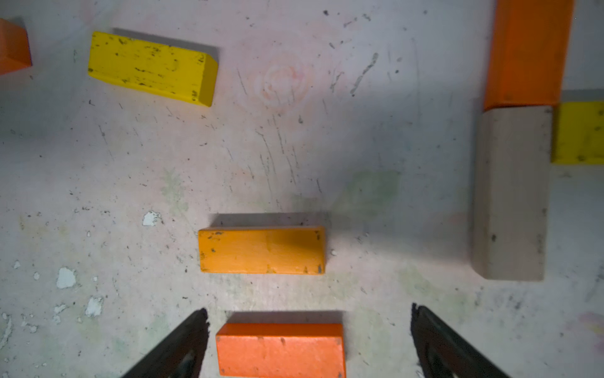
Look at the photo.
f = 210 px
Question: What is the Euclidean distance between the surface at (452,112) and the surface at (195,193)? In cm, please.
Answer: 18.4

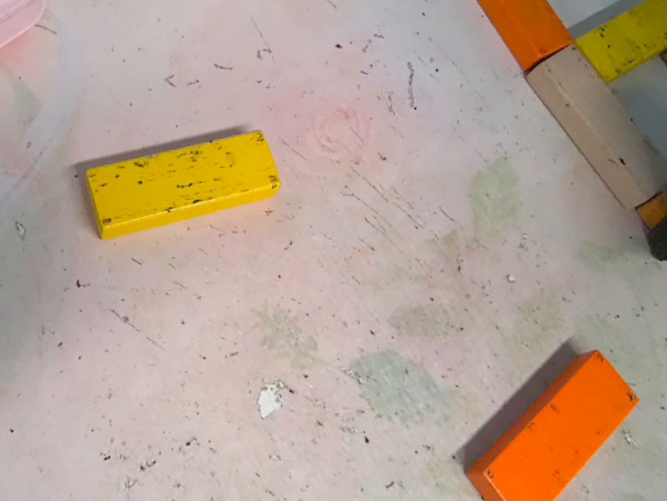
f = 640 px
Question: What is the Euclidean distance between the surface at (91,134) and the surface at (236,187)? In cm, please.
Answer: 7.6

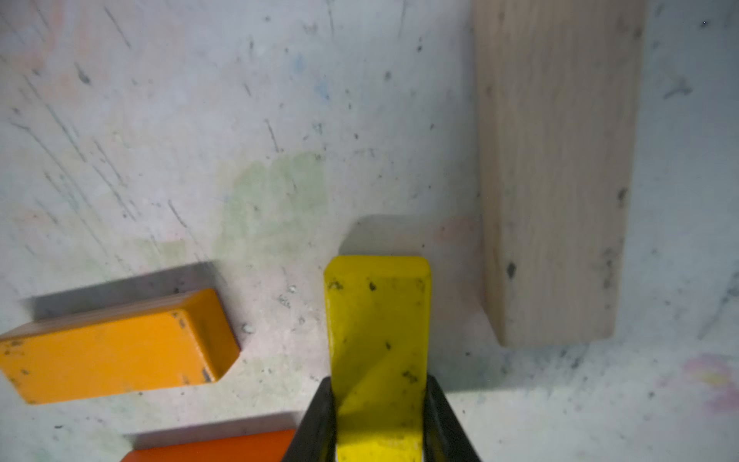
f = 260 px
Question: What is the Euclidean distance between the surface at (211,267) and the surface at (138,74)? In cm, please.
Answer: 5.7

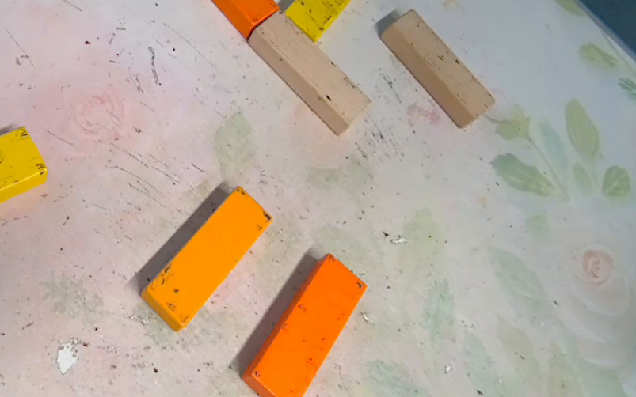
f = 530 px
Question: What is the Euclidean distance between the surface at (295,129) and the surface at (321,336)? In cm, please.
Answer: 13.1

